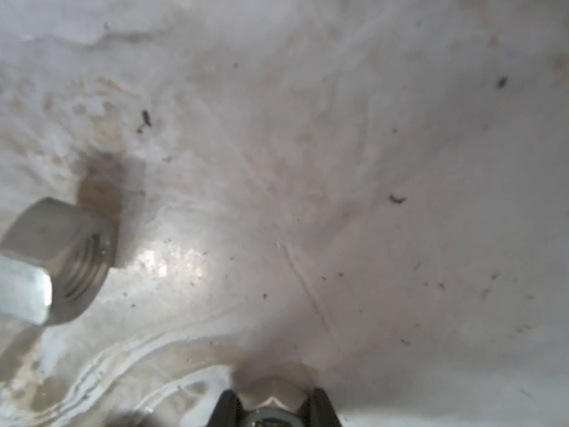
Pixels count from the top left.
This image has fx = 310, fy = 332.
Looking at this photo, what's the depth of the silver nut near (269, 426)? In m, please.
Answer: 0.090 m.
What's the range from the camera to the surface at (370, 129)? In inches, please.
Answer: 2.7 in.
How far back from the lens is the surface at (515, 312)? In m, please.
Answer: 0.082 m.
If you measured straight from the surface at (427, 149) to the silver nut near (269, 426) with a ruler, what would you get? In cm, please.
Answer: 8.3 cm.
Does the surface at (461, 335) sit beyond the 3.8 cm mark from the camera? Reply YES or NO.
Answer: YES.
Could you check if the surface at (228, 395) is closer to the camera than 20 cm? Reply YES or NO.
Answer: YES.
